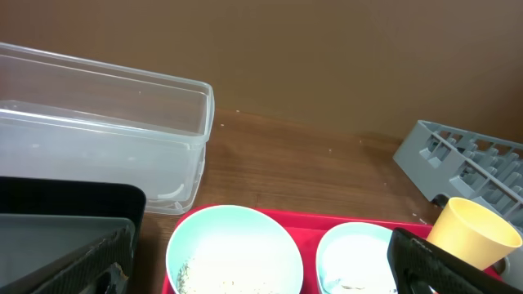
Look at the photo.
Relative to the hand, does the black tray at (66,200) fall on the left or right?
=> left
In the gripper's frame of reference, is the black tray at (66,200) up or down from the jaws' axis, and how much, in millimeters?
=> down 92 mm
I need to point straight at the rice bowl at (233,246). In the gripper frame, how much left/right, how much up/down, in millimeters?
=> left 30 mm and down 148 mm
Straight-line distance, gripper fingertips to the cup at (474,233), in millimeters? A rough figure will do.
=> 311 mm
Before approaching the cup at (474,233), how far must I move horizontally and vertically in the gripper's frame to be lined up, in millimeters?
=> right 235 mm and down 139 mm
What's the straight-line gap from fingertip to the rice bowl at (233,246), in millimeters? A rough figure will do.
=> 205 mm
